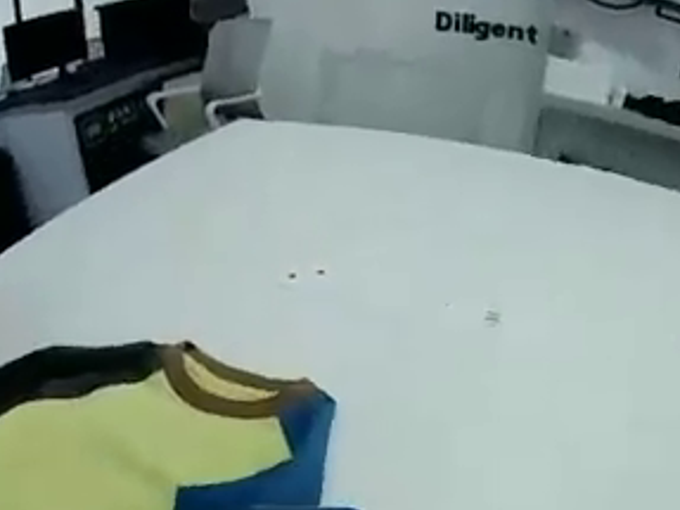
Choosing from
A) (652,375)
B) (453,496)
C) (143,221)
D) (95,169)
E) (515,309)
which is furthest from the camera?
(95,169)

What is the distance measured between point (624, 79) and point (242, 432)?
2302 millimetres

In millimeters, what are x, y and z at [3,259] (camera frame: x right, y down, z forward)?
(-517, -11, 647)

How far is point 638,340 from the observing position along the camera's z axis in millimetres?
467

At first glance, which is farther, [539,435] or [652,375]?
[652,375]

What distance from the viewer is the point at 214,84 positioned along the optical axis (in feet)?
7.461

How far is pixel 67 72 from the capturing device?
255.5 centimetres

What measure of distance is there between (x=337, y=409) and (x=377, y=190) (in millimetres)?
460

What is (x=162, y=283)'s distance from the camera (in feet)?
1.857

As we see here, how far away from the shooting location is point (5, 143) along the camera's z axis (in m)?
2.072

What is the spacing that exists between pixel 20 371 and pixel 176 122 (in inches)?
84.96

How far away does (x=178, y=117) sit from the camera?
2338mm

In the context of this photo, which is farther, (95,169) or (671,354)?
(95,169)

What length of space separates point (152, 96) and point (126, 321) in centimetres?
204.6

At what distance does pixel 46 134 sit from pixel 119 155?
0.382 m

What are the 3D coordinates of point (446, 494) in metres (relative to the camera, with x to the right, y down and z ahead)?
(0.078, 0.169, 0.322)

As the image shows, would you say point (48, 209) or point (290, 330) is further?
point (48, 209)

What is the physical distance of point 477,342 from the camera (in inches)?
18.41

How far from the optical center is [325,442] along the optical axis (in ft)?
1.190

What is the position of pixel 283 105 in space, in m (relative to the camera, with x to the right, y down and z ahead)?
(-0.323, -0.874, 2.809)

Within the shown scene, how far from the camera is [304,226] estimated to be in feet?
2.243

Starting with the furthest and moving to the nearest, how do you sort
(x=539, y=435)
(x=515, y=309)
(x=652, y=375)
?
(x=515, y=309) → (x=652, y=375) → (x=539, y=435)

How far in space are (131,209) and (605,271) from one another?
705 millimetres
